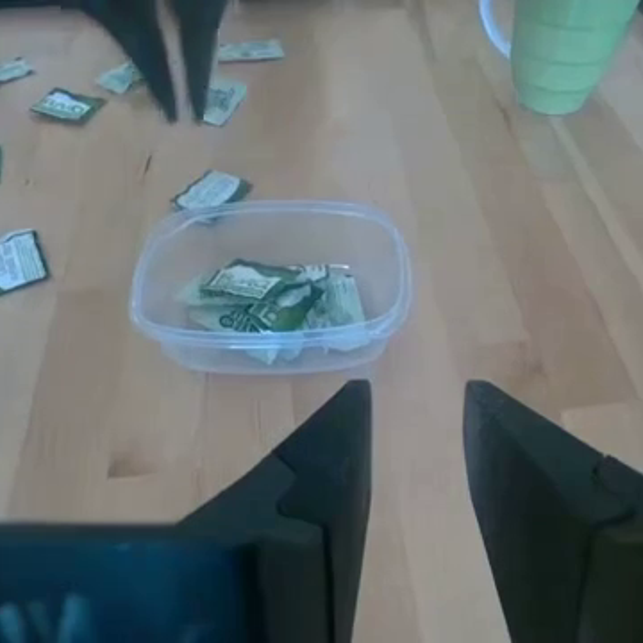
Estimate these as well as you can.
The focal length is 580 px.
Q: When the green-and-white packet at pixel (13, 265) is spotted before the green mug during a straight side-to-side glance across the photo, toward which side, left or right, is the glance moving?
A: right
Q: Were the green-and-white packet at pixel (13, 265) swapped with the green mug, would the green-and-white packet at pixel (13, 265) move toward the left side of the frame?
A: no
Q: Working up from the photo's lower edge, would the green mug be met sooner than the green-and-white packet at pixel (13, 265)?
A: no
